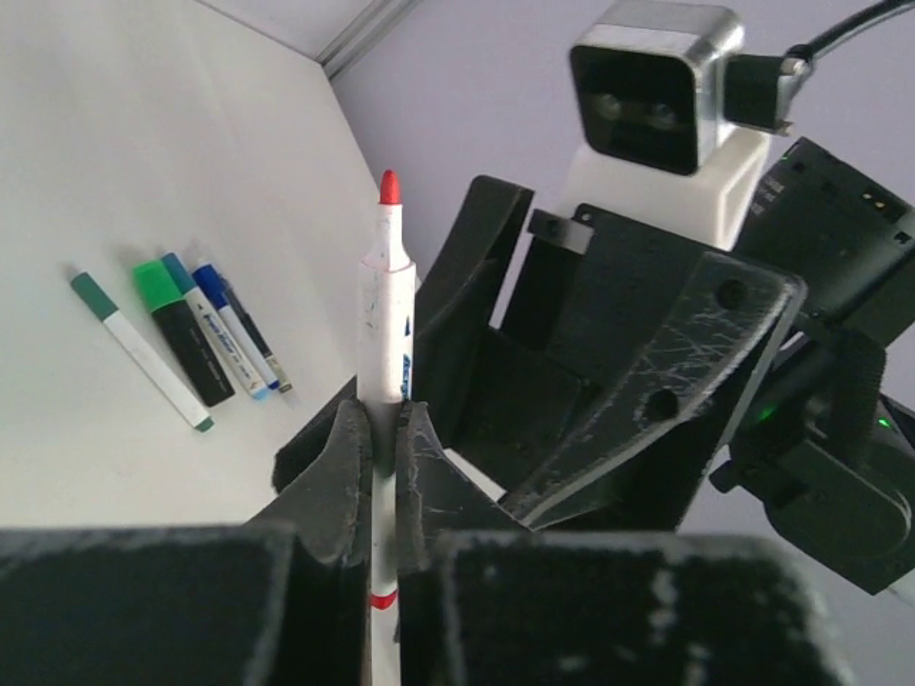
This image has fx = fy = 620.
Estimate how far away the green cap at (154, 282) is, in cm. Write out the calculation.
Physical size: about 3.1 cm
Edge pixels: (146, 264), (166, 305)
Size in the image = sqrt((166 - 146)^2 + (305 - 264)^2) = 46 px
Depth = focal length * physical size / size in the image = 620 * 3.1 / 46 = 41.8 cm
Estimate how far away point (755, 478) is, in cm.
23.3
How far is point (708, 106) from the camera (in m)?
0.166
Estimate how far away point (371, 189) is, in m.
0.754
